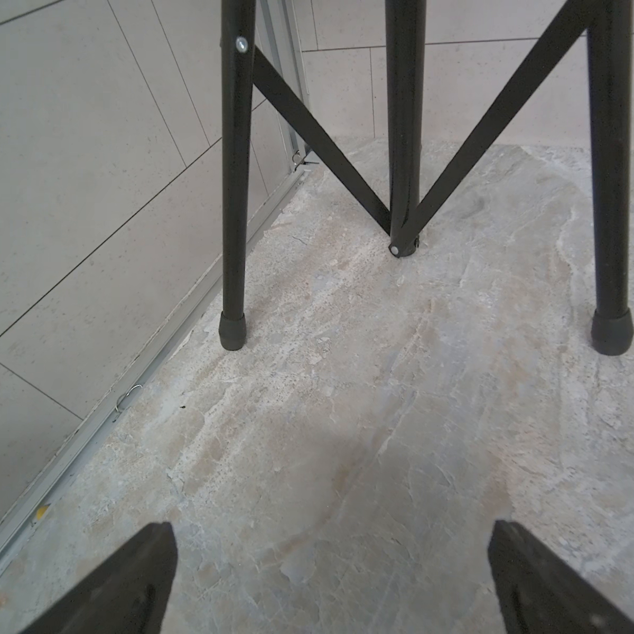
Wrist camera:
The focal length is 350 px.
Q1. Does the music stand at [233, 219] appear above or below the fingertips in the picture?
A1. above

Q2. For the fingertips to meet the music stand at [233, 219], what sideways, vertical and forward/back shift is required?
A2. 53 mm to the left, 53 mm up, 131 mm forward

